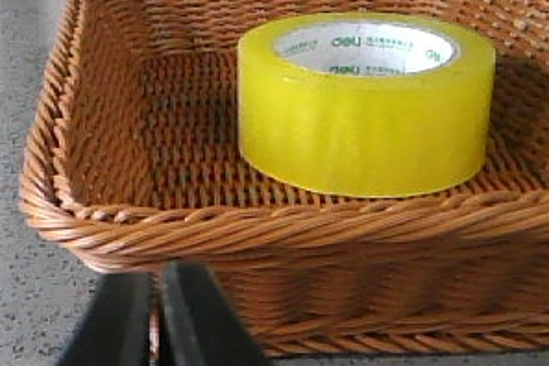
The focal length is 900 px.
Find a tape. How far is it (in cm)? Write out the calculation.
Location: (361, 102)
Edge pixels: (239, 105), (488, 105)
Size in pixels = 488 - 239 = 249 px
Real size ≈ 10.4 cm
Depth = focal length · real size / size in pixels = 900 · 10.4 / 249 = 37.6 cm
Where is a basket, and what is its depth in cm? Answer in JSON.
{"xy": [459, 259], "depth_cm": 26.4}
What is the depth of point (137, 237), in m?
0.252
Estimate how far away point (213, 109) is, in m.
0.478
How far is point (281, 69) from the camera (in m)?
0.380
